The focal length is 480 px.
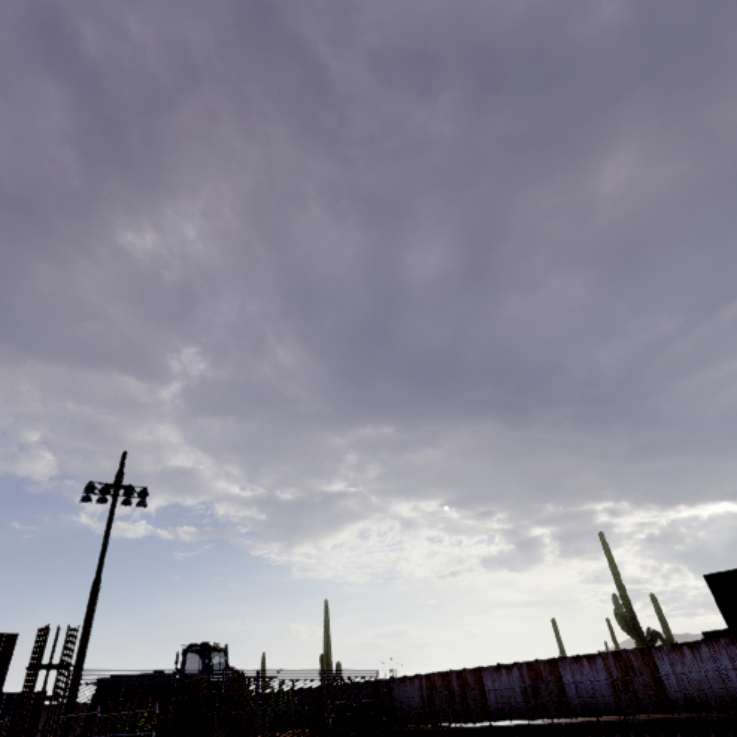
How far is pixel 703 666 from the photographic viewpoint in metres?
18.8

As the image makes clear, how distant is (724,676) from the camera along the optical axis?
18350 millimetres

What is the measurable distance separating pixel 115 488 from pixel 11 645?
1114 centimetres

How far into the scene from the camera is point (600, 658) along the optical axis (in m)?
21.0

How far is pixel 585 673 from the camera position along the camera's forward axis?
21.2m

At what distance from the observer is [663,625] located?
91.1 ft

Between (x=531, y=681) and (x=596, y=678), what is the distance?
295 cm

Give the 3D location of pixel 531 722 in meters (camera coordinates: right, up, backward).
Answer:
(7.16, -15.88, -21.71)

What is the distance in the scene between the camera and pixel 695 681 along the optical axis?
1879cm

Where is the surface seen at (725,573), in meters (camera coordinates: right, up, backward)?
(16.48, -9.60, -23.36)

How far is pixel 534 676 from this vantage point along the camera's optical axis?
22417mm

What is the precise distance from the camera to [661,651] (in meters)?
19.8

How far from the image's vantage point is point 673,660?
1944 centimetres

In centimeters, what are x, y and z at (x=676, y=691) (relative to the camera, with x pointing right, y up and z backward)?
(1064, -1132, -1734)
